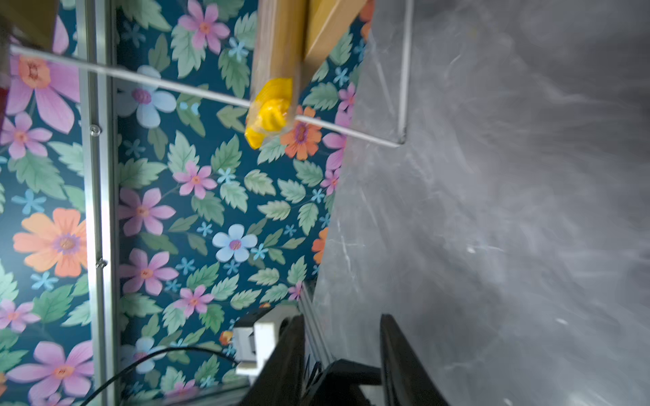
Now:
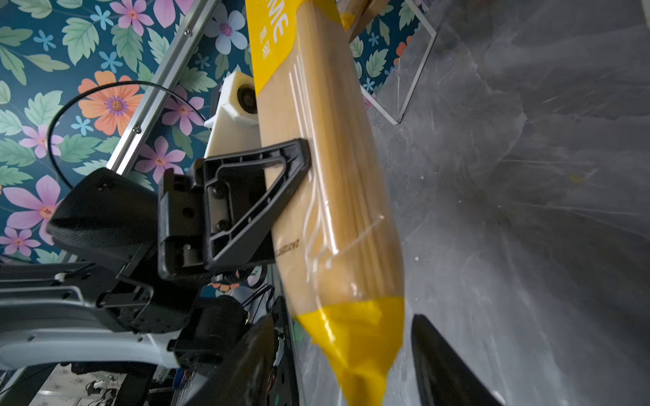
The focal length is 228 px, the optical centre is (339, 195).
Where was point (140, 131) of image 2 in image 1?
[106, 263]
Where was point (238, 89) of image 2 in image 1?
moved
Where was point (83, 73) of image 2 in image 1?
[10, 230]
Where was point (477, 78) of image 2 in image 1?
[516, 69]
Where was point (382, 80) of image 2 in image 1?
[355, 63]
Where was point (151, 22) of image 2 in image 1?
[49, 134]
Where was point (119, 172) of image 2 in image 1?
[107, 310]
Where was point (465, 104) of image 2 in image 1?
[508, 121]
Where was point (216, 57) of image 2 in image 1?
[148, 135]
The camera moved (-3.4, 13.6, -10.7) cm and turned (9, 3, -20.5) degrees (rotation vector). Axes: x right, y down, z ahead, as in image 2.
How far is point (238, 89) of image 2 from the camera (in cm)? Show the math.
Same point in image 1: it moved, so can't triangulate
Estimated depth ≈ 17.6 cm
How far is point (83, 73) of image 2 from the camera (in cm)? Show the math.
Same point in image 1: (10, 230)
Lens distortion: small, but non-square pixels can throw off triangulation
Estimated depth ≈ 44.1 cm
